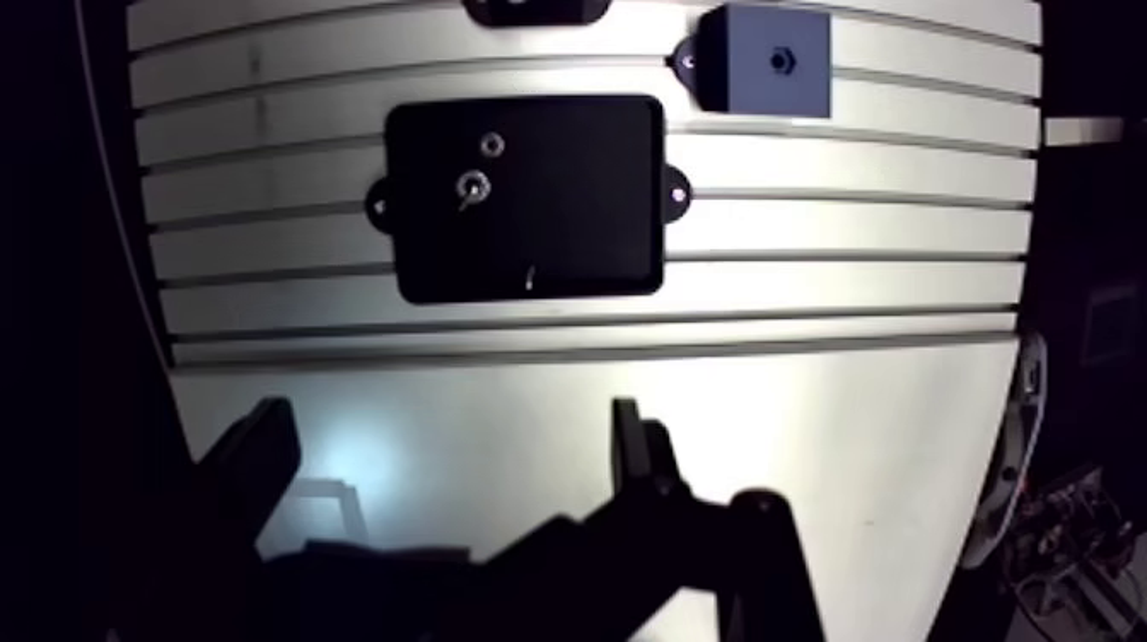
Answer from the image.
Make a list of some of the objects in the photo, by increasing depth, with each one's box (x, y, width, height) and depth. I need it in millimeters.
- dark blue block: [695, 3, 136, 115], 382 mm
- small metal screw: [480, 131, 25, 28], 459 mm
- black plastic part: [377, 96, 290, 208], 472 mm
- black plastic part: [664, 166, 29, 58], 475 mm

